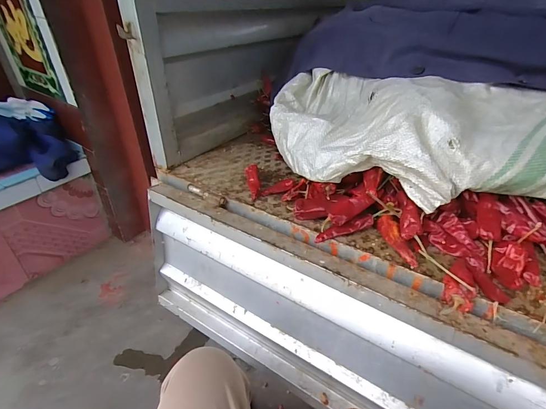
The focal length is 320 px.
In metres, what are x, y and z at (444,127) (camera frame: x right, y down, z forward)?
(0.227, -0.102, 0.416)

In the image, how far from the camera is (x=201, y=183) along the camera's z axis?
0.594 metres

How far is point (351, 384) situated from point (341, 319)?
117 millimetres

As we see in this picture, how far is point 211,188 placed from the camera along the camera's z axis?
22.74 inches

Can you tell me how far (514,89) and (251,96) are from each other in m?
0.537

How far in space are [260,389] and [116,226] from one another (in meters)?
0.877

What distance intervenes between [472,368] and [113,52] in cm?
118.7

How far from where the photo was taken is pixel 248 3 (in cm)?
70.1

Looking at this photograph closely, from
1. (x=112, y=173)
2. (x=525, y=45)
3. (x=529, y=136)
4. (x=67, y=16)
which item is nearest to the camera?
(x=529, y=136)

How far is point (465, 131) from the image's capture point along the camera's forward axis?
426 millimetres

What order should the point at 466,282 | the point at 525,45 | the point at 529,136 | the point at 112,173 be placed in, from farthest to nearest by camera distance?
the point at 112,173 → the point at 525,45 → the point at 529,136 → the point at 466,282

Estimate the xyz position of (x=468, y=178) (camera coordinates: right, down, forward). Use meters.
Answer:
(0.253, -0.033, 0.408)

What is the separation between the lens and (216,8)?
0.640 m

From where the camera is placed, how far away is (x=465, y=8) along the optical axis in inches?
23.63

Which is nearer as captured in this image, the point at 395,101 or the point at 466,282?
the point at 466,282

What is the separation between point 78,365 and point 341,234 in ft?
2.946

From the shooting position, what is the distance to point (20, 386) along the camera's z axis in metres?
0.849

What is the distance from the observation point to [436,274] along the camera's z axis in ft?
1.348

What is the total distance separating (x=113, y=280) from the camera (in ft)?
3.811

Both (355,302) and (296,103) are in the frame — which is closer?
(355,302)

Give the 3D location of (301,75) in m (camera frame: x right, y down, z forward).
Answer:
(0.060, -0.268, 0.653)

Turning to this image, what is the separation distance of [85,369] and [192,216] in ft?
2.284

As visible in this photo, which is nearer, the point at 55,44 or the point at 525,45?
the point at 525,45
